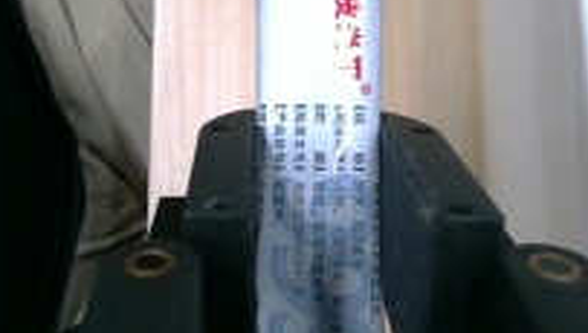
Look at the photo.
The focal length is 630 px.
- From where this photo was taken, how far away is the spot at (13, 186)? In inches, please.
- The spot at (13, 186) sits about 11.1 in away.
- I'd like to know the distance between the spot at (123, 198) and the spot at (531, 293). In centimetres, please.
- Best guess: 31.3 cm.
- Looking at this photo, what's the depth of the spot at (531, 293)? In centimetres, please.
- Maybe 6.5 cm.
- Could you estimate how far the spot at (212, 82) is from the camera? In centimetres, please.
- Estimated at 25.3 cm.
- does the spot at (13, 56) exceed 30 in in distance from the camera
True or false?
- False
